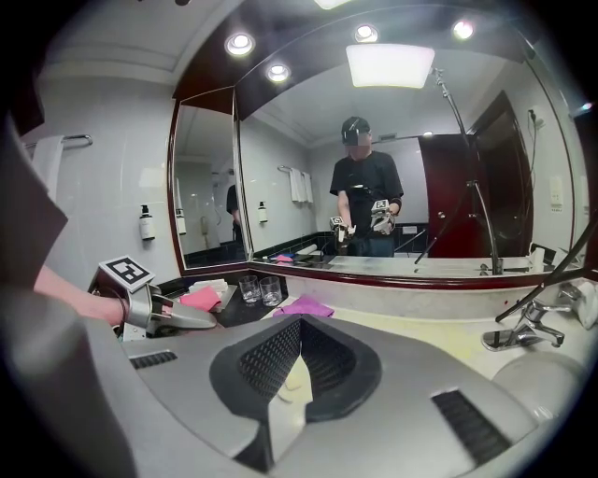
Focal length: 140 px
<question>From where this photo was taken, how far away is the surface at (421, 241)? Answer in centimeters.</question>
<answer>187.9cm</answer>
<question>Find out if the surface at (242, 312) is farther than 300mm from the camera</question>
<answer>Yep</answer>
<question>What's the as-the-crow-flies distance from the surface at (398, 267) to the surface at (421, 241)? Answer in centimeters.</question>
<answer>185.6cm</answer>
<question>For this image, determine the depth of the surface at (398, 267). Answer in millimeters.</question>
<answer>692mm</answer>
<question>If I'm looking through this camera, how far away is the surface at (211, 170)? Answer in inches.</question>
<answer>66.9in</answer>
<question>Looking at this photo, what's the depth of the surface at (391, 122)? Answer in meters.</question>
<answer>1.260m</answer>
